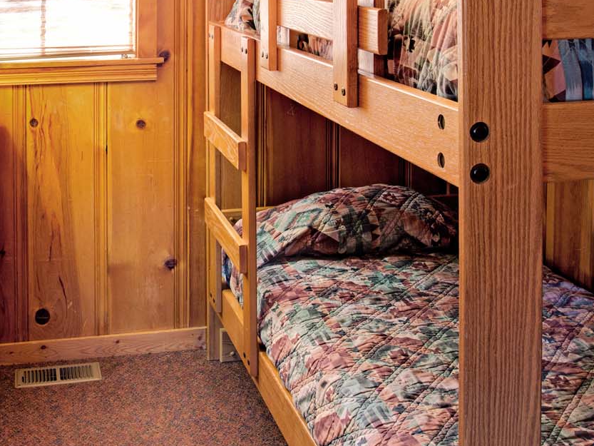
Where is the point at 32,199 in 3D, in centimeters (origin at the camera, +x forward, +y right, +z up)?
(315, -84, 7)

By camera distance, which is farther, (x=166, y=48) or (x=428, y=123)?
(x=166, y=48)

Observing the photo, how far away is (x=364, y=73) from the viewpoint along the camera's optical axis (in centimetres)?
176

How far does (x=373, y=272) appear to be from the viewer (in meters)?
2.71

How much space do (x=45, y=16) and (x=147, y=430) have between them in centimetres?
130

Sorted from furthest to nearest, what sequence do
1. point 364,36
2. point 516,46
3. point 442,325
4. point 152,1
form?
point 152,1 → point 442,325 → point 364,36 → point 516,46

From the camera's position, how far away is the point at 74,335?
3.26 metres

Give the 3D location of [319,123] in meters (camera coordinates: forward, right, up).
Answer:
(3.30, 0.07, 0.32)

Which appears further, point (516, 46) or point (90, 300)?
point (90, 300)

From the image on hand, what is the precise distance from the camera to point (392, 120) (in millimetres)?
1623

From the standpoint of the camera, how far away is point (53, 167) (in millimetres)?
3154

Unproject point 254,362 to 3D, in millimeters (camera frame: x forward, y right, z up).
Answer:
(2640, -111, -365)

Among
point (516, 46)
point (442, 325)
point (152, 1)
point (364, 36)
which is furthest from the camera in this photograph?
point (152, 1)

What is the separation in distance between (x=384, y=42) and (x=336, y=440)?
73 centimetres

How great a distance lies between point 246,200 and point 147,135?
0.71m

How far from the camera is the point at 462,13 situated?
1235 mm

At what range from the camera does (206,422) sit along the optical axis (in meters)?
2.80

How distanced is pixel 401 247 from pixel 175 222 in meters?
0.81

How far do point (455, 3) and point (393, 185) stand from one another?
5.80ft

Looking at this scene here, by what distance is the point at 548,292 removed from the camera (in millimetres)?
2605

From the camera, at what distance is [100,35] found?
3.13m

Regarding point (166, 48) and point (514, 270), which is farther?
point (166, 48)

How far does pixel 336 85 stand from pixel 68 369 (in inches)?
66.7
